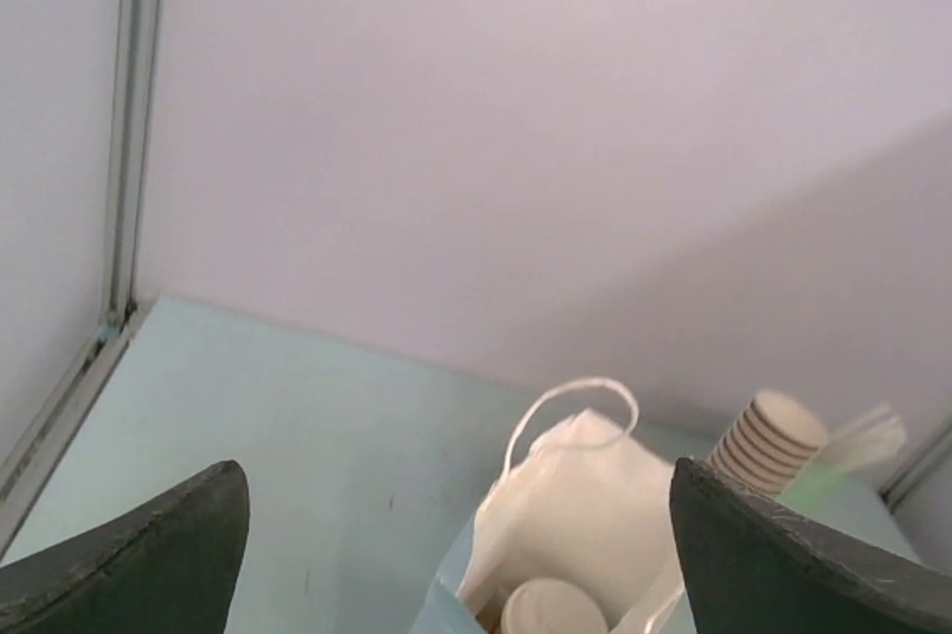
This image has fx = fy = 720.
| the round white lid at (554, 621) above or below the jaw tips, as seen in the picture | Below. |
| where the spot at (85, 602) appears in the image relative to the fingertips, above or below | Below. |
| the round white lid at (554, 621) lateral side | Right. |
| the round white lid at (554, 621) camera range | 22 inches. |
